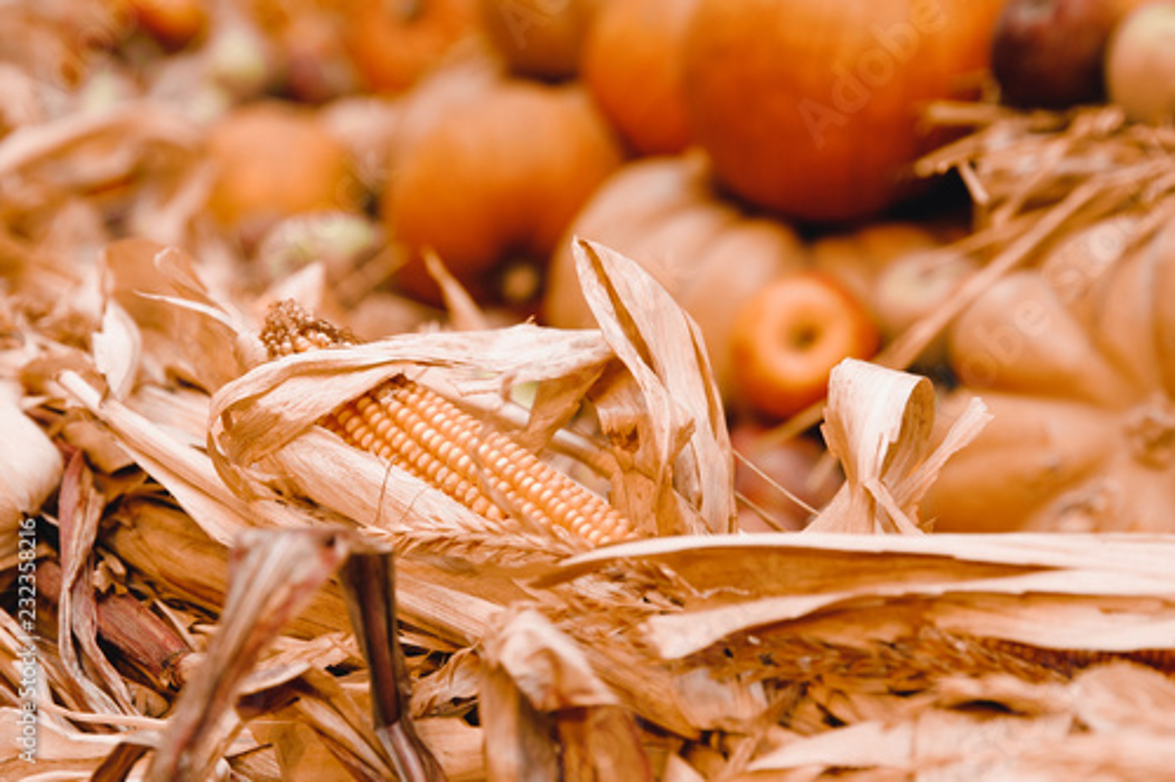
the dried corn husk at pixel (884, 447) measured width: 5 centimetres
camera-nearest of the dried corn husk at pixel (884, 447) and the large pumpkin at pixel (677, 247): the dried corn husk
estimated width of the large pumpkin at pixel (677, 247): 17 centimetres
